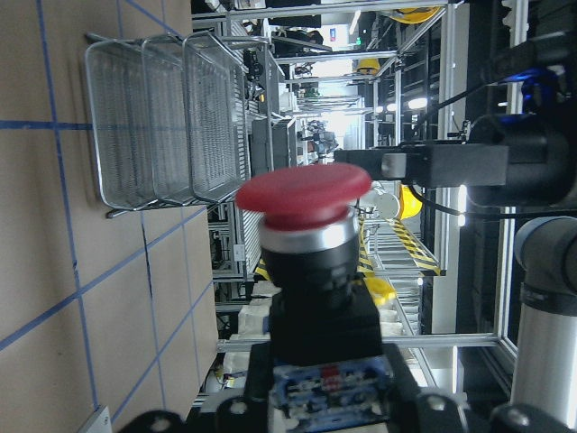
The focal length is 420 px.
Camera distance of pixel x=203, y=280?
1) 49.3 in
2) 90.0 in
1
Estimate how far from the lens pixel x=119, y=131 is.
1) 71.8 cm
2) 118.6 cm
1
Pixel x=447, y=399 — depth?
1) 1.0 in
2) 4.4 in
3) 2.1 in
2
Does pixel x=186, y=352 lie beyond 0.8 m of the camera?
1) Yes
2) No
1
